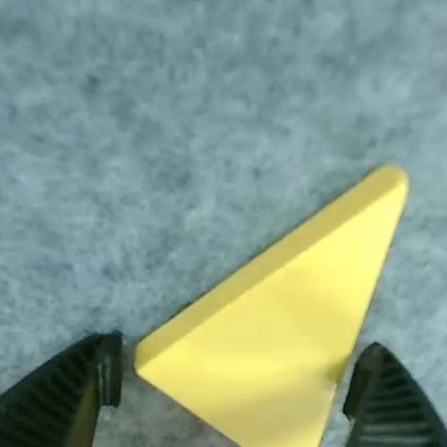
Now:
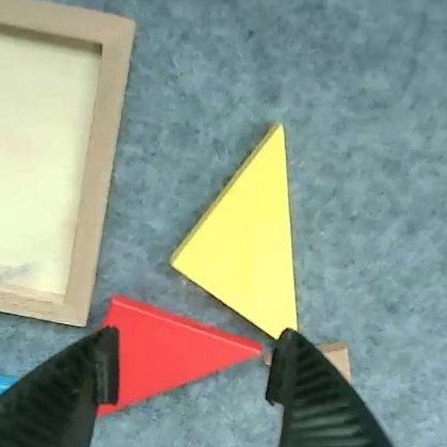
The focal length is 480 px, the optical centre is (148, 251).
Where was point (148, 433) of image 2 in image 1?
out of view
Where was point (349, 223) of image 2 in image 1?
[374, 319]
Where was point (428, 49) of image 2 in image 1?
out of view
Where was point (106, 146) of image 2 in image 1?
out of view
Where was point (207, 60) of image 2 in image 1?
[28, 155]
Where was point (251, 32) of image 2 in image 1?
[88, 81]
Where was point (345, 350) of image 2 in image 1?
out of view
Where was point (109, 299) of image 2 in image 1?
out of view
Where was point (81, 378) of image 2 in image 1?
on the gripper
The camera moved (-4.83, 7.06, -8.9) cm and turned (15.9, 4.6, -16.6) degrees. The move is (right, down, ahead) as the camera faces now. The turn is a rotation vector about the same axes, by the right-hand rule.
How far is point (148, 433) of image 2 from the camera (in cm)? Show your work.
Match in image 1: out of view, so can't triangulate
Depth ≈ 23.0 cm
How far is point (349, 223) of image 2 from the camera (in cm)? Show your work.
Match in image 1: (374, 319)
Lens distortion: small
Corrected for the turn = (374, 319) rotated by (-15.9, -4.6, 16.6) degrees = (298, 521)
Shift in y = 521 - 223 = 298 px
Pixels from centre = 521 - 251 = 270 px
Depth = (focal length * move down - pixels from centre * move ahead) / shift = (480 * 7.06 - 270 * (-8.9)) / 298 = (3388.8 - (-2403)) / 298 = 5791.8 / 298 = 19.4 cm
